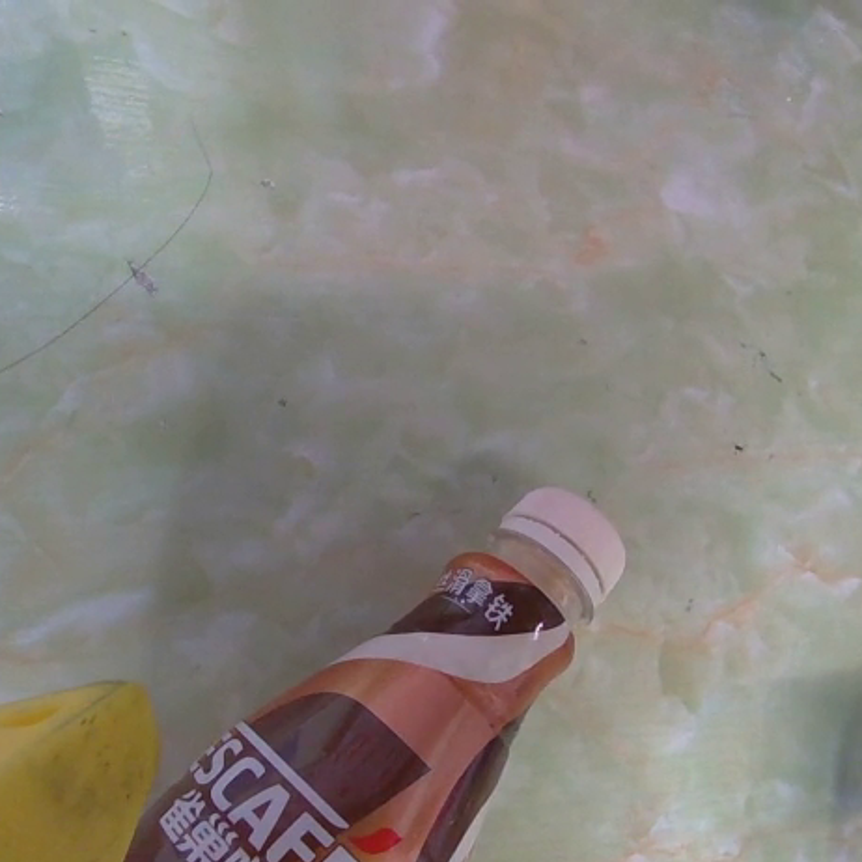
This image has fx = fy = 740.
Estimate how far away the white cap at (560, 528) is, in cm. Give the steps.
Actual size ≈ 3.0 cm
Edge pixels: (524, 498), (618, 575)
Size in pixels = √((618 - 524)² + (575 - 498)²) = 122 px
Distance = focal length × actual size / size in pixels = 740 × 3.0 / 122 = 18.2 cm
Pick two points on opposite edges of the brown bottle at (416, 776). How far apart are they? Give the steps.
Actual size ≈ 4.5 cm
Edge pixels: (329, 666), (470, 844)
Size in pixels = √((470 - 329)² + (844 - 666)²) = 227 px
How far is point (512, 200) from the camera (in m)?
0.232
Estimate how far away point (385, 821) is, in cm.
12.9
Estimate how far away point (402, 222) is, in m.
0.220
